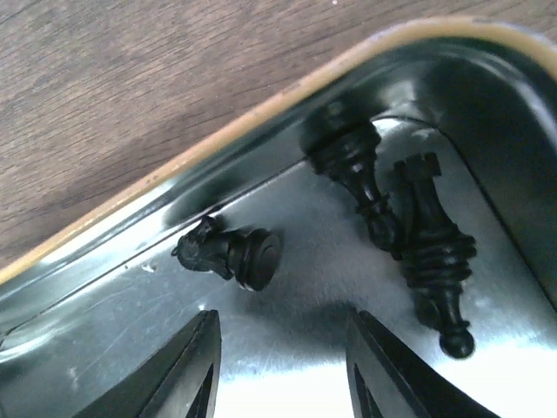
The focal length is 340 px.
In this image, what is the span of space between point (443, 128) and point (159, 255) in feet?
0.314

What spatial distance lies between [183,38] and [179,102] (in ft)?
0.074

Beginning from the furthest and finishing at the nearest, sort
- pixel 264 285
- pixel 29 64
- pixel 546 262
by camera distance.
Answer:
pixel 29 64 > pixel 264 285 > pixel 546 262

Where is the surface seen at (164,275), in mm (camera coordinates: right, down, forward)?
(-38, 23, 115)

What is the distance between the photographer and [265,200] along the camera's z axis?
0.108m

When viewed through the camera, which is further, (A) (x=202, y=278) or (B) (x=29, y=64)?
(B) (x=29, y=64)

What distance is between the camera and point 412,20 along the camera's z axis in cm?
10.2

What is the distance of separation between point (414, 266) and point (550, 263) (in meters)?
0.030

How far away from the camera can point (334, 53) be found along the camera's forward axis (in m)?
0.107

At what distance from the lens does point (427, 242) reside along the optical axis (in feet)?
0.274

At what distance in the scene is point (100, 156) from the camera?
125 millimetres

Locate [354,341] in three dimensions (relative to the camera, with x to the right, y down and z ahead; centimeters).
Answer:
(2.1, 3.6, 9.1)

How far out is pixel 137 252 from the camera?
0.381 ft

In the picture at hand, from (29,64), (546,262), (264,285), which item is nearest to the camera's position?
(546,262)

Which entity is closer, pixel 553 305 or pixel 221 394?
pixel 553 305

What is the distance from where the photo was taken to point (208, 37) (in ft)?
0.381

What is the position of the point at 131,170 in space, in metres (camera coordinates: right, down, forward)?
(-0.052, -0.014, 0.122)

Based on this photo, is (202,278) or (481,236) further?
(202,278)

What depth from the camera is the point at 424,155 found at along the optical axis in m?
0.086

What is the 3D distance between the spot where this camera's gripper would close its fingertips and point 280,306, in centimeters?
1.2

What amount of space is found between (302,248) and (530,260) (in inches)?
2.37

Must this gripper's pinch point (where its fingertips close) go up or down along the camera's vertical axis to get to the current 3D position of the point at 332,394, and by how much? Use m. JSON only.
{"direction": "down", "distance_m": 0.022}

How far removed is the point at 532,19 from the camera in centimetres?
9.5

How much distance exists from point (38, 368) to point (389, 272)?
0.131m

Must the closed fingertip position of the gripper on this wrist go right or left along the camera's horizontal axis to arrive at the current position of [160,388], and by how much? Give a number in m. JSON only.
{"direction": "left", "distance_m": 0.021}

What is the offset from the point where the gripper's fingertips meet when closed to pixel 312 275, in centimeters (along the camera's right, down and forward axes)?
(0.9, -1.4, 0.9)

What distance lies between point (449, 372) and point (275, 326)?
0.051 metres
